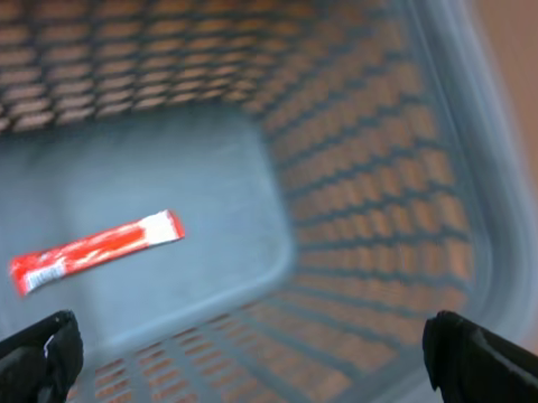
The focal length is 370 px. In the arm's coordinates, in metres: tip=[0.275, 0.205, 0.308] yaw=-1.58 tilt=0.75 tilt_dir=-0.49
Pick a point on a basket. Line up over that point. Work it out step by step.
Basket: at (290, 119)
Going straight down, the gripper lands at: (137, 286)
Gap right in the picture ≈ 0.139 m
Gap up in the picture ≈ 0.177 m
Picture right, in the arm's axes = (cos(yaw), sin(yaw)) = (cos(-1.58), sin(-1.58)) = (-0.009, -1.000)
Picture up, in the arm's axes = (-sin(yaw), cos(yaw)) = (1.000, -0.009)
Move = gap right · picture right + gap up · picture up = 0.139 · (-0.009, -1.000) + 0.177 · (1.000, -0.009) = (0.176, -0.141) m
Target = tip + move = (0.275, 0.205) + (0.176, -0.141) = (0.451, 0.064) m
Length of the move = √(0.176² + (-0.141)²) = 0.226 m
Lined up before the move (within 0.02 m)? 0.226 ≥ 0.02, so no
